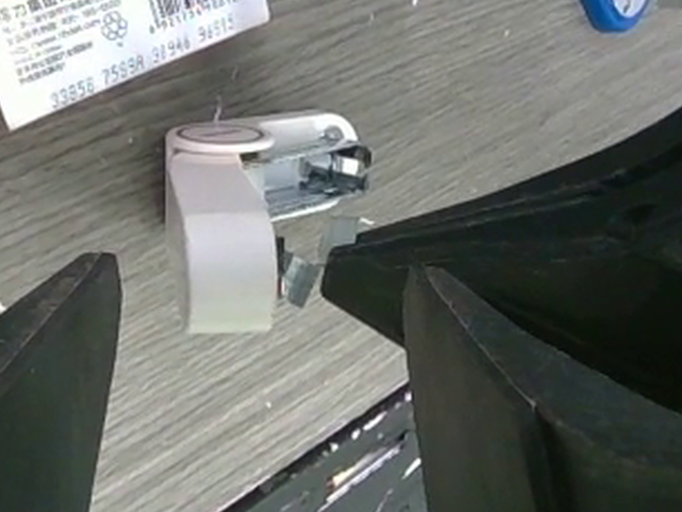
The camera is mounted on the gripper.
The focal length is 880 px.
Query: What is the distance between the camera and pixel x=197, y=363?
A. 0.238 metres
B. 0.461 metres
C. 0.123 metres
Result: A
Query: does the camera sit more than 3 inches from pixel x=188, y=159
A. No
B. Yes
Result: B
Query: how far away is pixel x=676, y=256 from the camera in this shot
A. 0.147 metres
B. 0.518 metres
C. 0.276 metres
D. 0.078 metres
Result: A
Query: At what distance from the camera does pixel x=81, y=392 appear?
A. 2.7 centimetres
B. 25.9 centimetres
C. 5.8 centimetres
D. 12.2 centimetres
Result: D
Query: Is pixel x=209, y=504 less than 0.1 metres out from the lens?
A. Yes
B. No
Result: B
